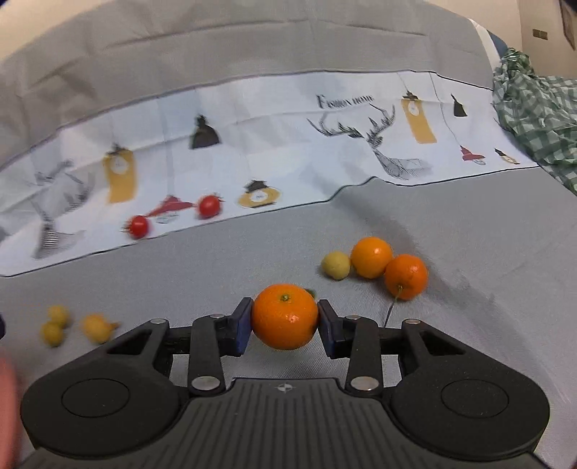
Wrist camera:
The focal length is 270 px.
Does the small yellow fruit at 335,265 have to move farther from or closer to the camera to get to the tangerine at 285,307?
Closer.

Does the small yellow fruit at 335,265 span more than 6 cm in width?
No.

